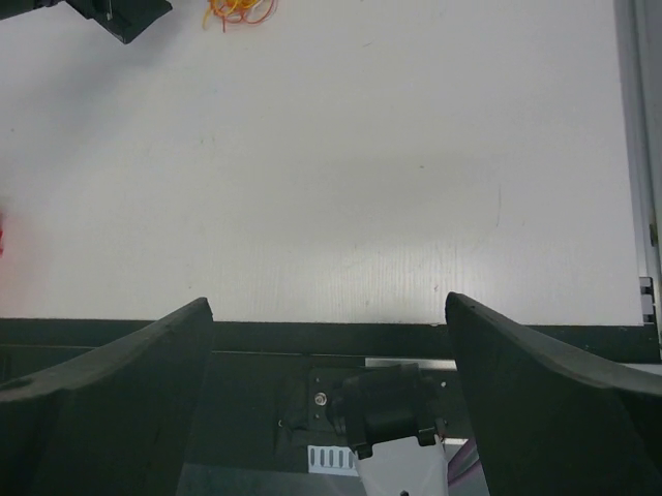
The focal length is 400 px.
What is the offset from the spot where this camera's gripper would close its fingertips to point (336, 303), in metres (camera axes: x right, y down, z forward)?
(0.007, 0.040, 0.321)

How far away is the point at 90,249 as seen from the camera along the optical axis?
0.535 meters

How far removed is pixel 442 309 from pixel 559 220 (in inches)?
6.31

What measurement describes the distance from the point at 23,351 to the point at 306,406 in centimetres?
39.2

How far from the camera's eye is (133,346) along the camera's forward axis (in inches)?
3.74

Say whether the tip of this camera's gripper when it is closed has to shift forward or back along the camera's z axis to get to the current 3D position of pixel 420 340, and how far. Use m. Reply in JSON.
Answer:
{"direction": "forward", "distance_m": 0.305}

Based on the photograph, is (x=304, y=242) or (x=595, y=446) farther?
(x=304, y=242)

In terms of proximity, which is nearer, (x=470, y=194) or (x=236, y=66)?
(x=470, y=194)

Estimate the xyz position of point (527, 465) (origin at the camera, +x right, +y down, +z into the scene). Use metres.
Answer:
(0.043, 0.047, 0.089)

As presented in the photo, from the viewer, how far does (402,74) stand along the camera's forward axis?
1.609ft

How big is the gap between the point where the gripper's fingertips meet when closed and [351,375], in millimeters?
322

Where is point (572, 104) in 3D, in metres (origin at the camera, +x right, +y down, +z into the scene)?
(0.272, -0.168, 0.451)

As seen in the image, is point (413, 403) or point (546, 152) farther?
point (546, 152)

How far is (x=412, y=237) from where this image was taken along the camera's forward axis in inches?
18.29

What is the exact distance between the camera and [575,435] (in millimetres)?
71

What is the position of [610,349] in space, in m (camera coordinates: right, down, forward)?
(0.294, 0.102, 0.422)

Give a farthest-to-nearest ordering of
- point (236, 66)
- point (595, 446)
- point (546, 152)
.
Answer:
point (236, 66) → point (546, 152) → point (595, 446)

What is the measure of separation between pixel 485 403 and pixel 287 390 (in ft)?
1.255

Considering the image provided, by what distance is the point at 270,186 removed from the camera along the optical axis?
0.502m

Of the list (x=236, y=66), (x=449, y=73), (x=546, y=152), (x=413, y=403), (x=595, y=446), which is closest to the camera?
(x=595, y=446)

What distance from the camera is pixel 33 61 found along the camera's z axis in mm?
590

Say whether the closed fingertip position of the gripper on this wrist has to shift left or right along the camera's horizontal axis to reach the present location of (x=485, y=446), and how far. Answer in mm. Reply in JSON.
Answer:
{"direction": "right", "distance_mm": 45}

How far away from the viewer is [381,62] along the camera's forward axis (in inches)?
19.58

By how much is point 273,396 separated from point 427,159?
0.329m

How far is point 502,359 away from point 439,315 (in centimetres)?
35.9

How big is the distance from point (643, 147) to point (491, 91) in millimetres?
173

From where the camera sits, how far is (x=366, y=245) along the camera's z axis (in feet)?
1.550
